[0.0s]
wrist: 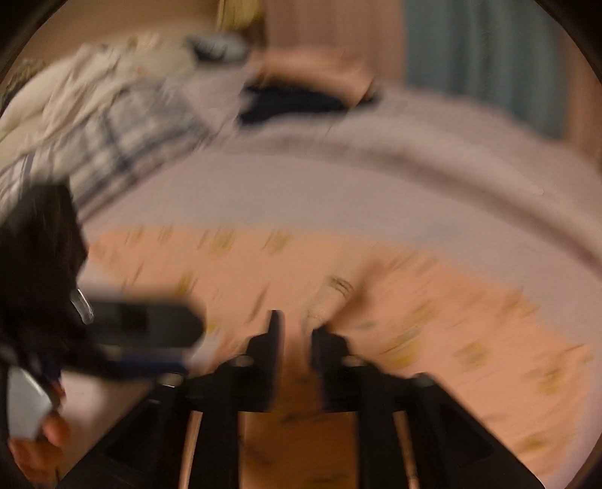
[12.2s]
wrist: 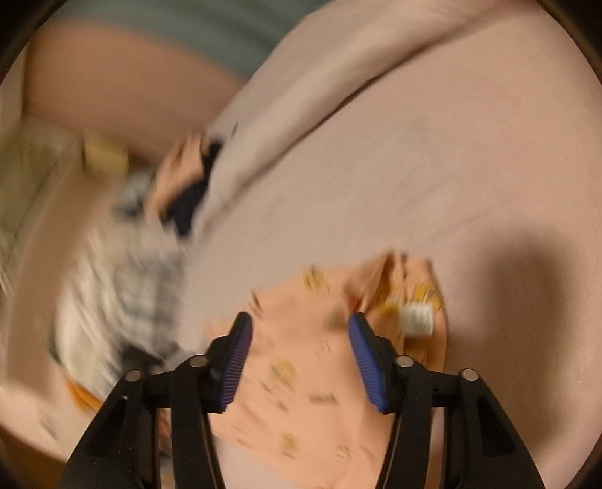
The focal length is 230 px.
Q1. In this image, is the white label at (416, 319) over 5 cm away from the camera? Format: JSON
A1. {"result": true}

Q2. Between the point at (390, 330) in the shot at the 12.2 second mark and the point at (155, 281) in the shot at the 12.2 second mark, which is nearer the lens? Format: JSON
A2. {"result": "point at (390, 330) in the shot at the 12.2 second mark"}

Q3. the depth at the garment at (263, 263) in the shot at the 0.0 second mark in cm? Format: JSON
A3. {"result_cm": 19}

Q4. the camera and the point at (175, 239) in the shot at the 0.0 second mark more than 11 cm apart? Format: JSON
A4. {"result": true}

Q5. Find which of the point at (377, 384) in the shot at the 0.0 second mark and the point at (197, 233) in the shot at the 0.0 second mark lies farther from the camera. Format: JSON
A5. {"result": "point at (197, 233) in the shot at the 0.0 second mark"}

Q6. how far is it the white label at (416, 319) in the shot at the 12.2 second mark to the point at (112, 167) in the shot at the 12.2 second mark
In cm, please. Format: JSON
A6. {"result_cm": 128}

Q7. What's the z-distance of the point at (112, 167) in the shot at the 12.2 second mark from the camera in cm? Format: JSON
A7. {"result_cm": 78}

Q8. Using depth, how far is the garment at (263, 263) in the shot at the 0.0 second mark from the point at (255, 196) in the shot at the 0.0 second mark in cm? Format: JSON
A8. {"result_cm": 10}

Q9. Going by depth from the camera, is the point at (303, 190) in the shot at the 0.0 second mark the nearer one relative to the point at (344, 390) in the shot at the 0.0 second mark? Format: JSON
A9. {"result": false}

